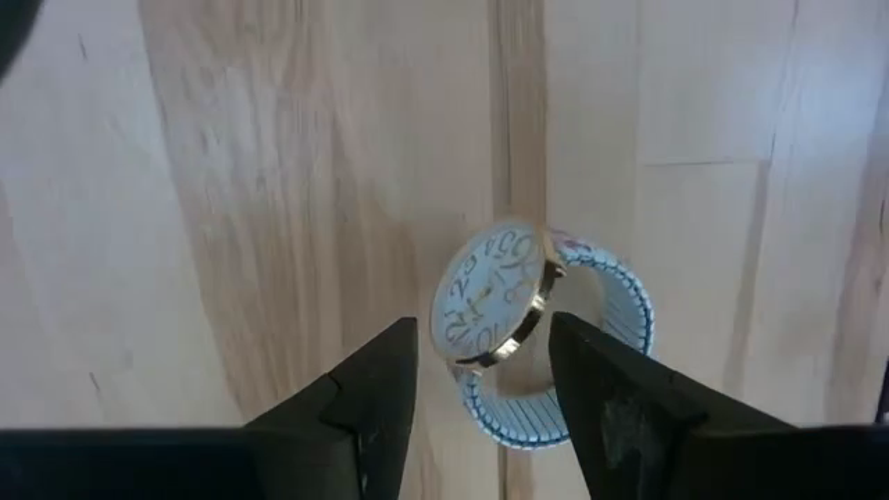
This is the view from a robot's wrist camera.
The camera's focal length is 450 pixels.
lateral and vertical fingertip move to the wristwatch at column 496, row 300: Right 1 mm / up 10 mm.
